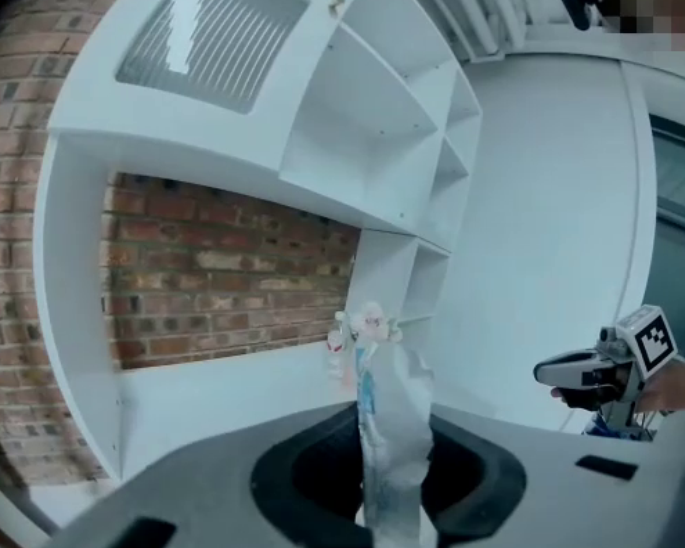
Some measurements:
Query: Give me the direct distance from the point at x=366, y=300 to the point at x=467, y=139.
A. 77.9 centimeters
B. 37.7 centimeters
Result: A
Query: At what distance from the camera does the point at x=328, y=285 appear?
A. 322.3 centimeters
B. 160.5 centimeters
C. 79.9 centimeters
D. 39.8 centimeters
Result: C
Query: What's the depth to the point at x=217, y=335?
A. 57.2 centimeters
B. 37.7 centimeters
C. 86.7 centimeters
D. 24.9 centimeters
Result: A
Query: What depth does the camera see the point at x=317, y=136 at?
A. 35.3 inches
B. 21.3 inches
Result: B
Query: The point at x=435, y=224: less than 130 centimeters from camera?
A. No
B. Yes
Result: B
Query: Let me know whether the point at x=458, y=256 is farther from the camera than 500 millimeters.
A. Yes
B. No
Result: A
